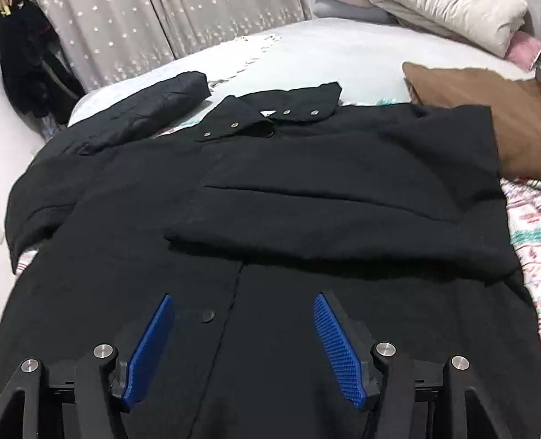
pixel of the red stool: not in this picture
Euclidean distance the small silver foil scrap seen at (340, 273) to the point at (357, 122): not visible
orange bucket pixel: no orange bucket visible
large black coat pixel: (244, 225)
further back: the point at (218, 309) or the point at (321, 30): the point at (321, 30)
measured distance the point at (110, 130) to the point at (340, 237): 49 cm
